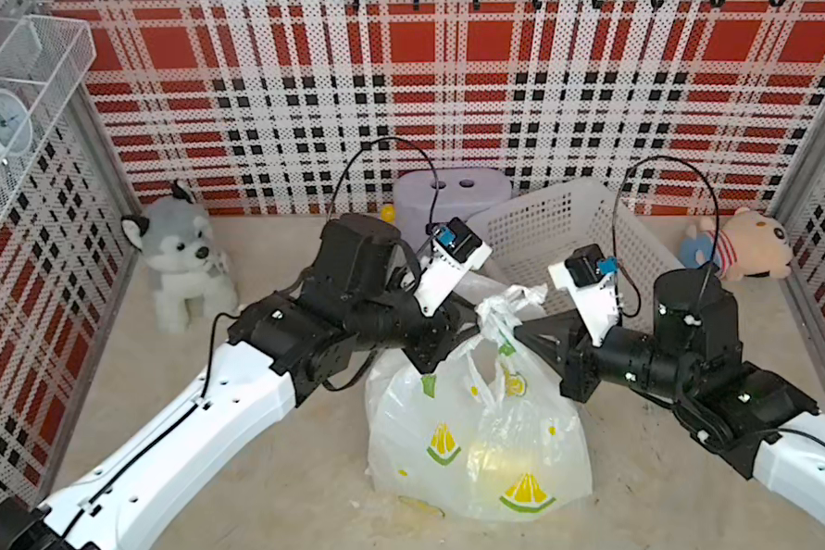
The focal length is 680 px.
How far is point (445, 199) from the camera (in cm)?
114.0
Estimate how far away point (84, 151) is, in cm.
110.1
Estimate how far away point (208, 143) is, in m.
1.156
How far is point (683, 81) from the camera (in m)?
1.075
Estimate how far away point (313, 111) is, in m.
1.110
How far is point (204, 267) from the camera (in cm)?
98.8
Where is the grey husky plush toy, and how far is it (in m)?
(193, 275), 1.014 m
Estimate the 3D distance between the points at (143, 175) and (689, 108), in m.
0.939
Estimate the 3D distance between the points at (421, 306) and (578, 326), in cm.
15.9
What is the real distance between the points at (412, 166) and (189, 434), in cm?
81.5
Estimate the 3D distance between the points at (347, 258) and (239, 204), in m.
0.768
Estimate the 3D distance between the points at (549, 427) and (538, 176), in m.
0.559
